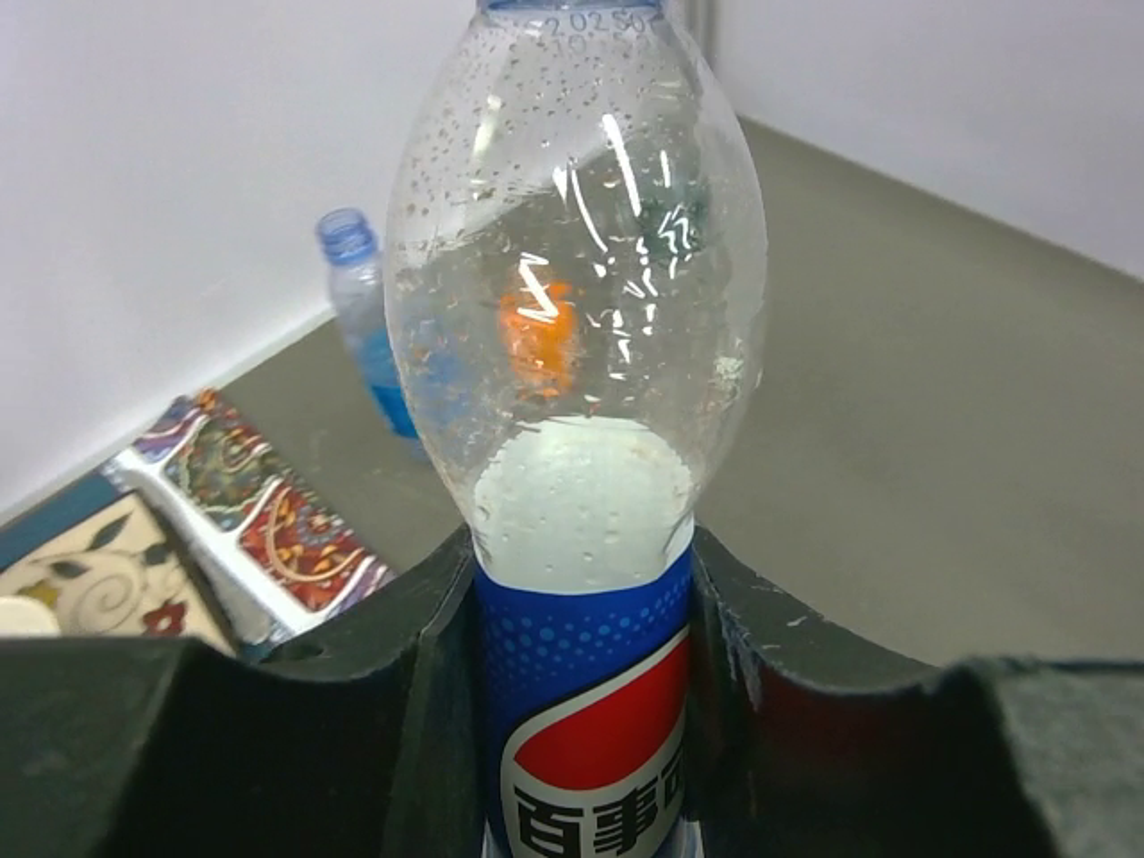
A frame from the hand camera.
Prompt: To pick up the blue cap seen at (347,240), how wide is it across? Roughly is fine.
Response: 3 cm wide.

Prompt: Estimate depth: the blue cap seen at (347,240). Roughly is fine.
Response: 42 cm.

